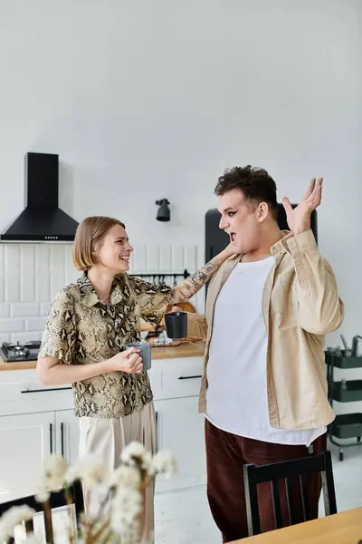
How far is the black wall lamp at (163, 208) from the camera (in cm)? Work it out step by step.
Opposite edges: (162, 198), (163, 222)
Real span ≈ 17.2 cm
Apparent span = √((163 − 162)² + (222 − 198)²) = 24 px
Focal length ≈ 530 px
Depth = focal length × real span / apparent span = 530 × 17.2 / 24 = 379.8 cm
